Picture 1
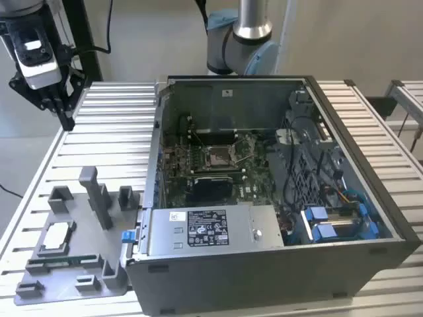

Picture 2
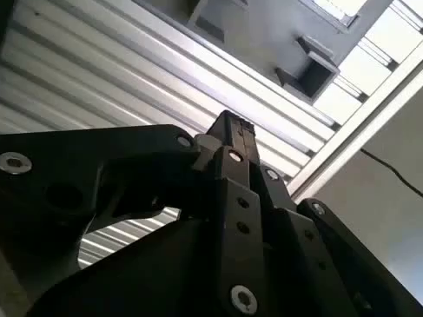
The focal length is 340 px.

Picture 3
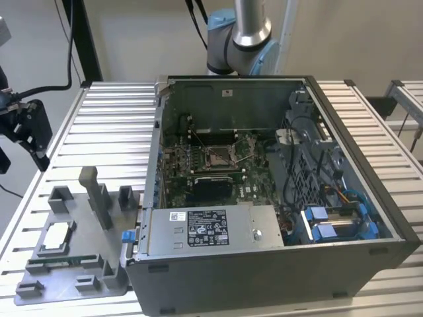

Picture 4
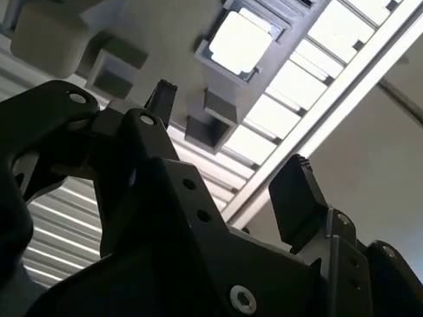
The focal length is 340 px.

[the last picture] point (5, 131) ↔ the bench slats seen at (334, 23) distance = 11 inches.
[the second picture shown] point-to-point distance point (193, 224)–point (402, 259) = 77 inches.
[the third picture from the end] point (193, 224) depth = 3 inches.
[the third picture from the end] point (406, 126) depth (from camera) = 51 inches.
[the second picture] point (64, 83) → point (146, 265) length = 12 inches.
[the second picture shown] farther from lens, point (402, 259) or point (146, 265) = Point (402, 259).
